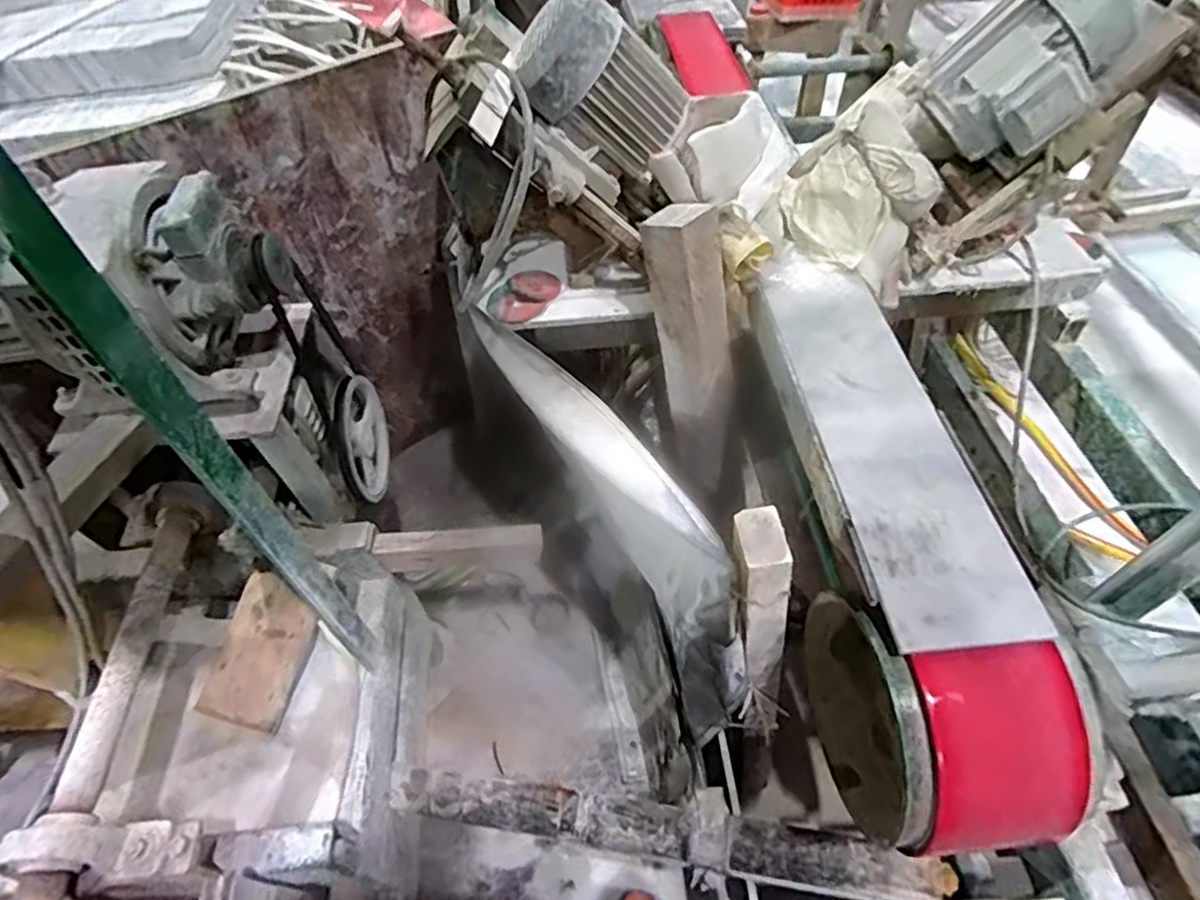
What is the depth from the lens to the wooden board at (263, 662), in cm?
94.6
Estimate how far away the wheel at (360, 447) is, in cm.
105.7
